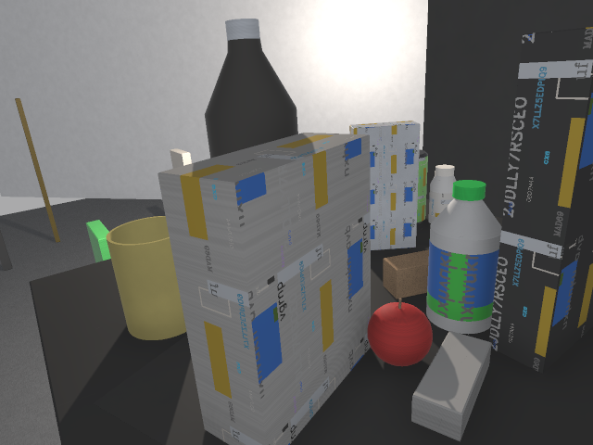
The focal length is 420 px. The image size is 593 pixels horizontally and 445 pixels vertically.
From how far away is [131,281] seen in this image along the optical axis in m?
0.44

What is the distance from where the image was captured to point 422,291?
1.677 ft

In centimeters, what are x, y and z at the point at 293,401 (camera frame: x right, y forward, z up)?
(-0.2, 31.4, -13.4)

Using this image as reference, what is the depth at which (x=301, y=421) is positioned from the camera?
1.078ft

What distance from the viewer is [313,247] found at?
0.30m

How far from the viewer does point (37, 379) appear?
178.4 centimetres

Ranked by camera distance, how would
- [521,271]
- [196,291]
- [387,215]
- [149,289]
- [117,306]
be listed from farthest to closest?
[387,215] > [117,306] > [149,289] > [521,271] > [196,291]

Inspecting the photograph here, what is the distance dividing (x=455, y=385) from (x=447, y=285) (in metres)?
0.12

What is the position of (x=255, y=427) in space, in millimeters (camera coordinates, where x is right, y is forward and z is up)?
(-29, 293, -143)

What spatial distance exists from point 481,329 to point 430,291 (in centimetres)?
6.2

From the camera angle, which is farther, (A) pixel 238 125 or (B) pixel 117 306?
(B) pixel 117 306

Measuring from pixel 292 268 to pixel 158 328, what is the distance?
23.8 cm

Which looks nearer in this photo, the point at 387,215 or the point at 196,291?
the point at 196,291

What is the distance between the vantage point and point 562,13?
74.1 cm

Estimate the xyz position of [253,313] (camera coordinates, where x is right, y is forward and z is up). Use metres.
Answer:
(-0.026, 0.258, -0.056)

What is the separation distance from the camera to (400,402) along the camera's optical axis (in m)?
0.35

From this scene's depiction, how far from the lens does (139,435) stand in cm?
33.8

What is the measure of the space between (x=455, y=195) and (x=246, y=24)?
251 mm

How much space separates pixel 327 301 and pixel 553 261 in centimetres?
18.5

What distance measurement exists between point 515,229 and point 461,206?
0.203 feet

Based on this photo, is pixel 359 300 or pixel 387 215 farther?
pixel 387 215

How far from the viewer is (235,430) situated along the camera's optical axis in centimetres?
31.0

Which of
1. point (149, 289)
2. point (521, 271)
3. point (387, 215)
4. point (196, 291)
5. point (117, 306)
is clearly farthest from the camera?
point (387, 215)
